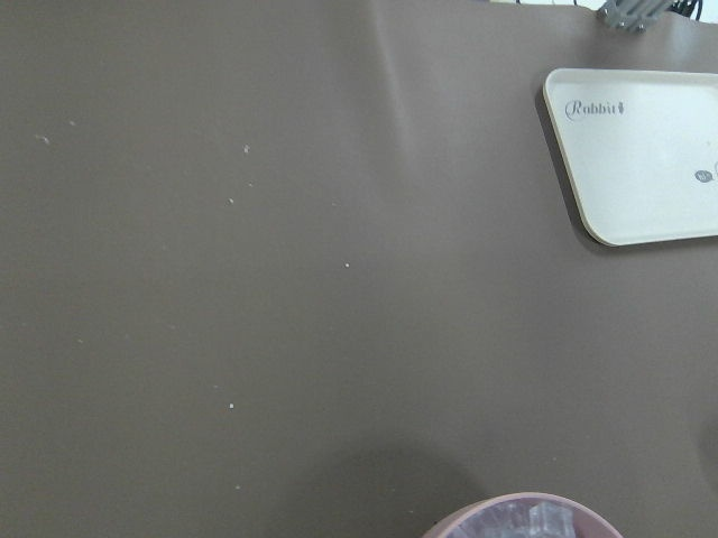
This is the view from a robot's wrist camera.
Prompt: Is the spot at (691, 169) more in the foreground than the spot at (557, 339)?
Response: Nope.

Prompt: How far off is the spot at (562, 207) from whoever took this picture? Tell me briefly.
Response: About 0.553 m.

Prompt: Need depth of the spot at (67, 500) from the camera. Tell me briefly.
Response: 0.360 m.

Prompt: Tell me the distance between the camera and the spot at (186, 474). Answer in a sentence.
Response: The depth is 0.384 m.

